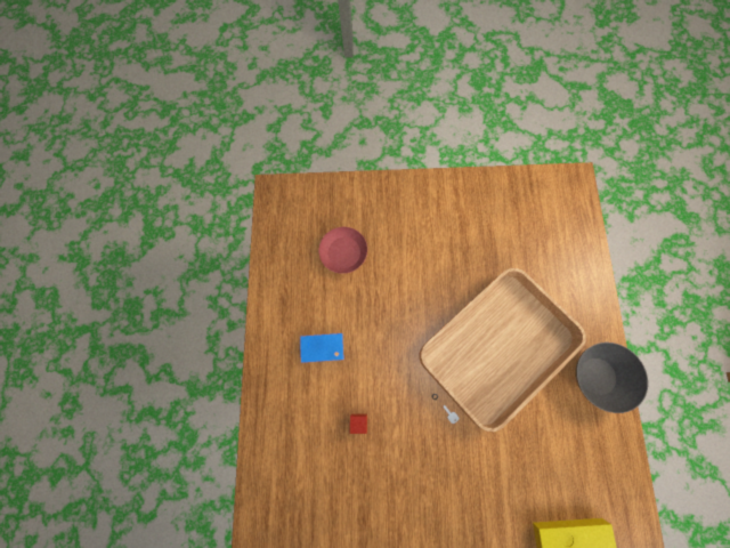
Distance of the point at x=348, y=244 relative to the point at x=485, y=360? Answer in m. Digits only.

0.427

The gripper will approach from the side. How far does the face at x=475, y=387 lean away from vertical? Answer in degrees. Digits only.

90

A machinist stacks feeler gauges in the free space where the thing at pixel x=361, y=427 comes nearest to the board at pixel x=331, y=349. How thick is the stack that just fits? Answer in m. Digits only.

0.121

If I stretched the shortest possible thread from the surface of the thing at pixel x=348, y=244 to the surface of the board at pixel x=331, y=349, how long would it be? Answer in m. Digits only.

0.143

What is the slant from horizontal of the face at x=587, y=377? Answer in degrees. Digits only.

1

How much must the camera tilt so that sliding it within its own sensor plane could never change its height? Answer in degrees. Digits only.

14

